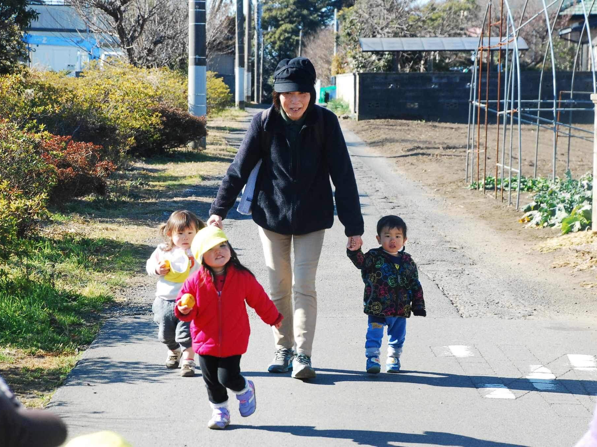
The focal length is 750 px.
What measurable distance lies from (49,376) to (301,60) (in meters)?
2.43

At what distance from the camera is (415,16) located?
42837mm

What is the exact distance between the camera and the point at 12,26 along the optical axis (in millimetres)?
13428

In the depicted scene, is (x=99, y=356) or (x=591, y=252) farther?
(x=591, y=252)

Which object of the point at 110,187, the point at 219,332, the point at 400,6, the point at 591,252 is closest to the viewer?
the point at 219,332

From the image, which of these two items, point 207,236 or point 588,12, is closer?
point 207,236

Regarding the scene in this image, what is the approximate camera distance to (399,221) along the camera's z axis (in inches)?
186

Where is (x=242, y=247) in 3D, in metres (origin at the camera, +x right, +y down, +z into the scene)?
(-0.65, 0.28, 8.71)

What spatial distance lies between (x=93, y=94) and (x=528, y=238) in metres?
8.18

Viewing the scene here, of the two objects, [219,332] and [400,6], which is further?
[400,6]

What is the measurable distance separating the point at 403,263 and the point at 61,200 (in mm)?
5956

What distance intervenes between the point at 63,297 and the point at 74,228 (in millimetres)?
3110

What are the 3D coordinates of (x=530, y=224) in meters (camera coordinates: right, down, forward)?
(3.17, 0.01, 10.20)

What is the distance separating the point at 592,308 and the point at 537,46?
44309 millimetres

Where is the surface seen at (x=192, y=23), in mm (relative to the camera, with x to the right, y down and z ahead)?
(-2561, -4868, 18140)

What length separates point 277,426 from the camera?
13.0 ft

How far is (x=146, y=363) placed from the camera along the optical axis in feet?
16.0

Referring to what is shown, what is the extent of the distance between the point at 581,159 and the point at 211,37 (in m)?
21.5

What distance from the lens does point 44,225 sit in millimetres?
9002

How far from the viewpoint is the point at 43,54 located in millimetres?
55453

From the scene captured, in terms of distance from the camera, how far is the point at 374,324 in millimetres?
4743

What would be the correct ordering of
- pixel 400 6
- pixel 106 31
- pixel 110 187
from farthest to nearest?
1. pixel 400 6
2. pixel 106 31
3. pixel 110 187

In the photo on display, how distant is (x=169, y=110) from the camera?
17.5 meters
